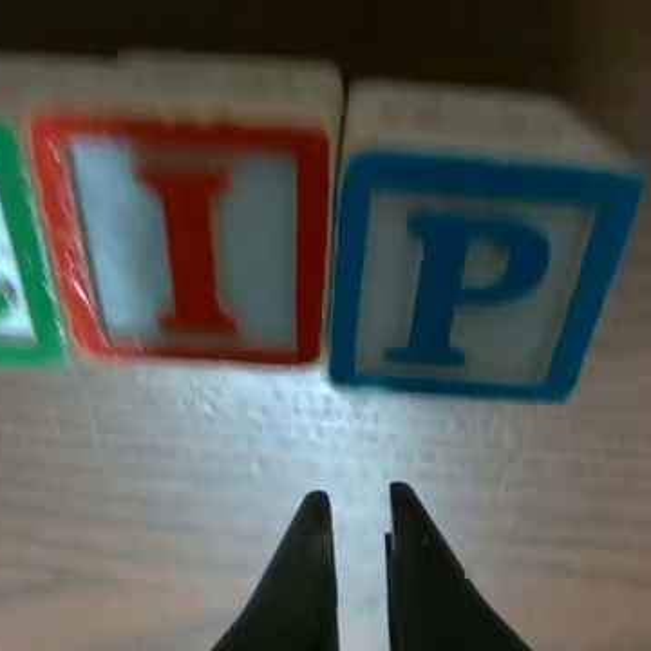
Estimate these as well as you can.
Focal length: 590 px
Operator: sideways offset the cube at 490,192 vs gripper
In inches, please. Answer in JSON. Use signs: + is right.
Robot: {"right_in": 0.6}
